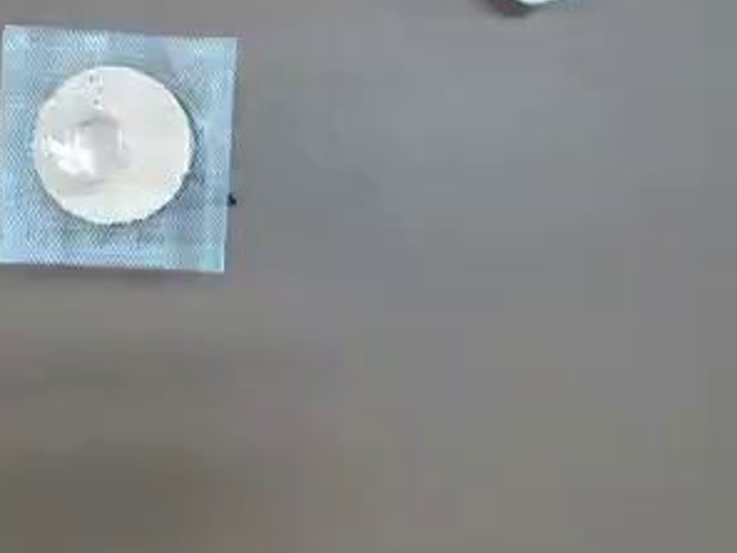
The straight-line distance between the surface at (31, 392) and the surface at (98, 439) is 5.5cm.
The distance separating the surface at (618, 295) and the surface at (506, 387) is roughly 9.8cm.
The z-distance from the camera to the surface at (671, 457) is 68.1cm.
